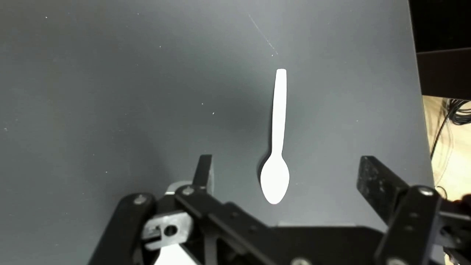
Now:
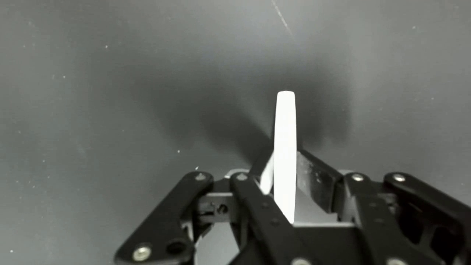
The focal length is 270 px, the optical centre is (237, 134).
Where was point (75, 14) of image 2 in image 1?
[142, 30]
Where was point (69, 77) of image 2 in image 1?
[139, 65]
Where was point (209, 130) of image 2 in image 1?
[219, 90]
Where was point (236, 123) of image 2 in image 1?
[234, 85]
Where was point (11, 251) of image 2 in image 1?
[105, 173]
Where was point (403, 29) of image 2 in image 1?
[323, 25]
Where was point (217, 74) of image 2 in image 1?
[222, 57]
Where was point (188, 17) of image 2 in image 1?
[204, 26]
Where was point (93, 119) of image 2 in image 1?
[153, 88]
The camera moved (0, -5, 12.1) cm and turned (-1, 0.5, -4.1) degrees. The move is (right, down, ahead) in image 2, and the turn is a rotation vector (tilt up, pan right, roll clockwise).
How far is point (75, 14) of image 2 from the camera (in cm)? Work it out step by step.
In image 1: (142, 30)
Lens distortion: small
Corrected for the turn = (142, 30) rotated by (1, -0.5, 4.1) degrees = (147, 18)
Parallax in x = 147 - 75 = 72 px
Pixels from centre = 147 - 237 = -90 px
Depth = (focal length * move right - pixels from centre * move ahead) / parallax = (270 * 0 - (-90) * 12.1) / 72 = (0 - (-1089)) / 72 = 1089 / 72 = 15.1 cm
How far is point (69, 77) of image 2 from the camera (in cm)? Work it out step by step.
In image 1: (139, 65)
Lens distortion: small
Corrected for the turn = (139, 65) rotated by (1, -0.5, 4.1) degrees = (141, 53)
Parallax in x = 141 - 69 = 72 px
Pixels from centre = 141 - 237 = -96 px
Depth = (focal length * move right - pixels from centre * move ahead) / parallax = (270 * 0 - (-96) * 12.1) / 72 = (0 - (-1161.6)) / 72 = 1161.6 / 72 = 16.1 cm
